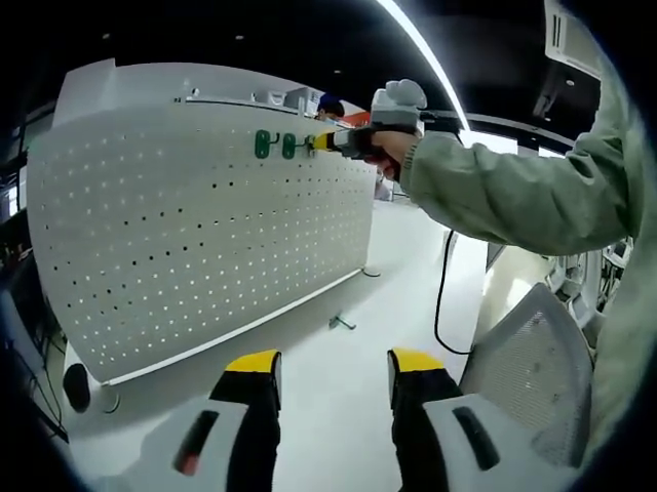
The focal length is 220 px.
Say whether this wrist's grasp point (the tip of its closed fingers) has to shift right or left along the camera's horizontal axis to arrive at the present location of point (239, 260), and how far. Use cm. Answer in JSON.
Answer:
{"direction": "left", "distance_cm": 14.1}

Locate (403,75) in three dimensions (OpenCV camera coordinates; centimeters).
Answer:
(126.9, -309.2, 274.6)

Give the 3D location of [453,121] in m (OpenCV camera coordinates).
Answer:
(3.210, -3.421, 4.348)

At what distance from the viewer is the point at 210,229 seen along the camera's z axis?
0.266 meters

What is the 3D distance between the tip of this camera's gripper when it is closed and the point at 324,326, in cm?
28.5

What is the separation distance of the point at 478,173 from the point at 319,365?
338 mm

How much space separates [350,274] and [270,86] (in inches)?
130.68

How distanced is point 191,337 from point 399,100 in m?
0.460

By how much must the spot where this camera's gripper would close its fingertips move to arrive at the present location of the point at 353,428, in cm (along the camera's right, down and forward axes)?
(2.9, 17.0, 7.6)

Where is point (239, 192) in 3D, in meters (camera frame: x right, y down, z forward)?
(-0.132, -0.083, 0.284)

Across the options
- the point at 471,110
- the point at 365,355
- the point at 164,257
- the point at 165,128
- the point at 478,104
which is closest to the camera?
the point at 165,128

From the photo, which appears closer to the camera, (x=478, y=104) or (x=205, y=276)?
(x=205, y=276)

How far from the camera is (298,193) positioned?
14.58 inches

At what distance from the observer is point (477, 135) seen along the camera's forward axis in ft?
13.782

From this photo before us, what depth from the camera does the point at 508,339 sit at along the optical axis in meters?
0.243

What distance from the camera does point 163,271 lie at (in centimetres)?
22.3

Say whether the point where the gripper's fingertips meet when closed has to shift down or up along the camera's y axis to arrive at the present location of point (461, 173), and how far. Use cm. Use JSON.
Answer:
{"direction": "up", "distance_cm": 13.4}

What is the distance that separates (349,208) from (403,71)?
150.34 inches

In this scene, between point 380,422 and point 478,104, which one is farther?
point 478,104

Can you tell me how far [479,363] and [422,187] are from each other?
0.311 meters

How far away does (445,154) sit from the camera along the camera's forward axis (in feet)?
0.670

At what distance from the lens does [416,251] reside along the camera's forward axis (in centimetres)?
81.0

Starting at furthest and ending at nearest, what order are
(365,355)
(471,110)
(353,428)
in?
(471,110)
(365,355)
(353,428)

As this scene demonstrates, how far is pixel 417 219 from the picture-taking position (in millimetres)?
1425

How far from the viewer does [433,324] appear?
0.403 metres

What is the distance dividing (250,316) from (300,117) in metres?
0.361

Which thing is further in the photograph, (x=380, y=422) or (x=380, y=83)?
(x=380, y=83)
